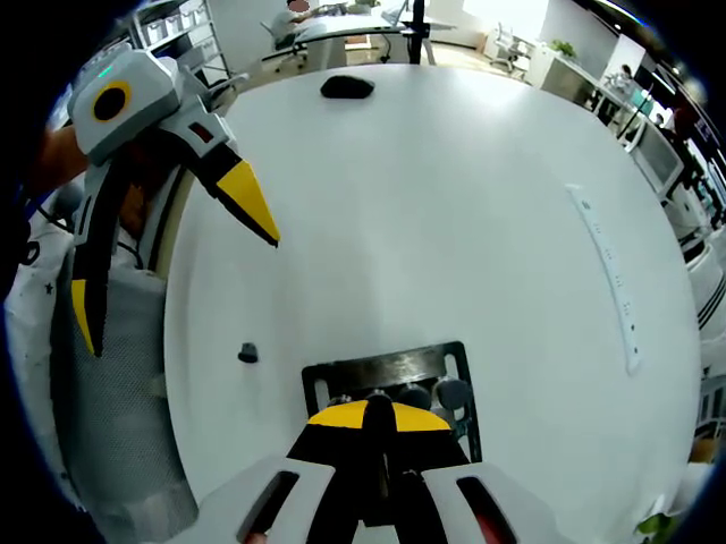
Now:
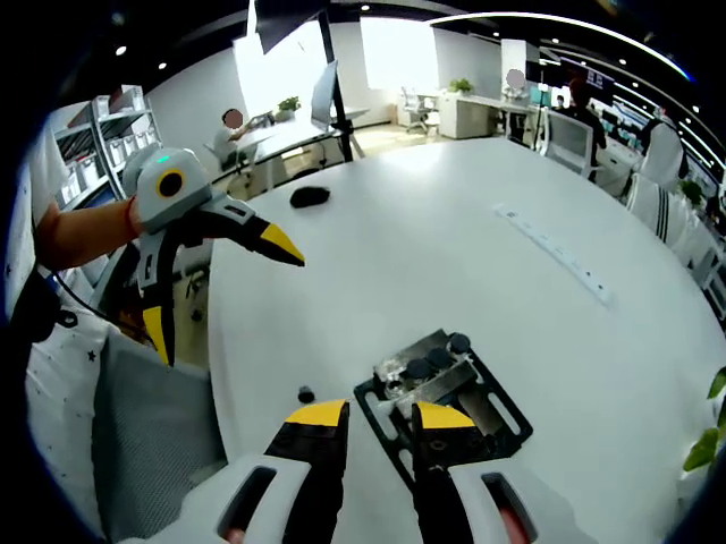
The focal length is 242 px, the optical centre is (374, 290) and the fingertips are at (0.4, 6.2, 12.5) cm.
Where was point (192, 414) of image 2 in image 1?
[143, 325]
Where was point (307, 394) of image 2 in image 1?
[251, 356]
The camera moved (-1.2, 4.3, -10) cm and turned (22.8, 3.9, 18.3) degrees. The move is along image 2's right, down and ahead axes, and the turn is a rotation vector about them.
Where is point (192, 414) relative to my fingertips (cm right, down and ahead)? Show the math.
Match in image 1: (143, 325)
Lens distortion: too large to triangulate
Estimated depth ≈ 21.1 cm
Right of the camera ≈ -23.2 cm
Down from the camera ≈ 15.7 cm
Offset = (right, down, depth) − fingertips = (-23.2, 15.7, 21.1) − (0.4, 6.2, 12.5) = (-23.6, 9.5, 8.6) cm
Between the fingers? no
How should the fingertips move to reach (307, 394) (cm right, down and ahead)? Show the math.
Match in image 1: (251, 356)
Lens distortion: large, but it mostly cancels out here
Corrected for the turn = (251, 356) rotated by (-22.8, -3.9, -18.3) degrees = (246, 539)
Disparity in y = 539 − 394 = 145 px
Pixels from centre = 539 − 290 = 249 px
Depth = (focal length × move down − pixels from centre × move ahead) ÷ disparity = (242 × 4.3 − 249 × (-10)) ÷ 145 = (1040.6 − (-2490)) ÷ 145 = 3530.6 ÷ 145 = 24.3 cm
Right of the camera ≈ -7.5 cm
Down from the camera ≈ 11.5 cm
Offset = (right, down, depth) − fingertips = (-7.5, 11.5, 24.3) − (0.4, 6.2, 12.5) = (-7.9, 5.3, 11.8) cm
Between the fingers? no
